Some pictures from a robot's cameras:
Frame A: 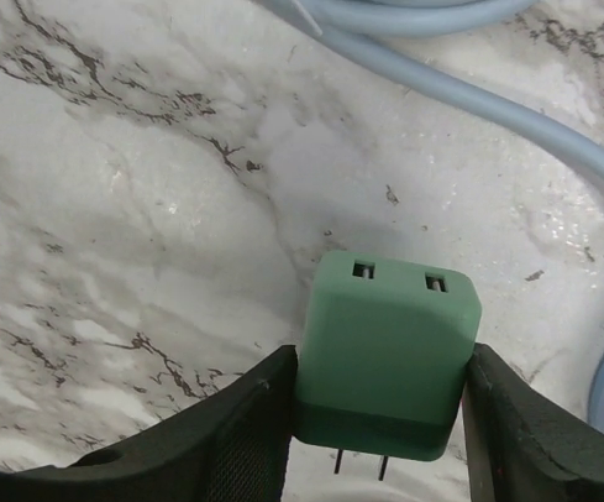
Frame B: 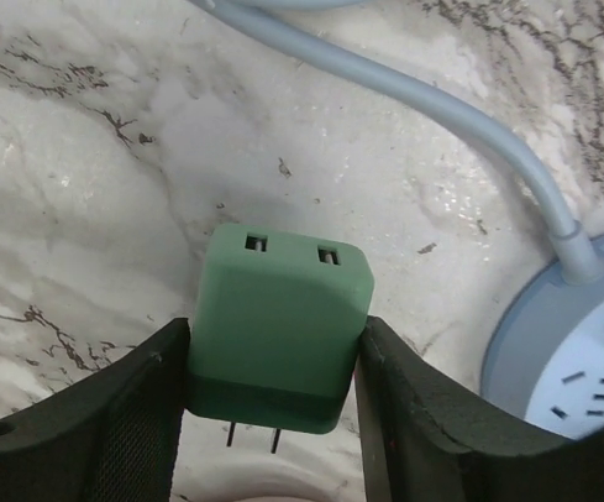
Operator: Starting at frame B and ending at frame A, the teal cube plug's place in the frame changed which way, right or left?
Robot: right
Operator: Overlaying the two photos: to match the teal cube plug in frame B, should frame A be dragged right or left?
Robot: left
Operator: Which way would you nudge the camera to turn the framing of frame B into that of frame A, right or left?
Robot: left
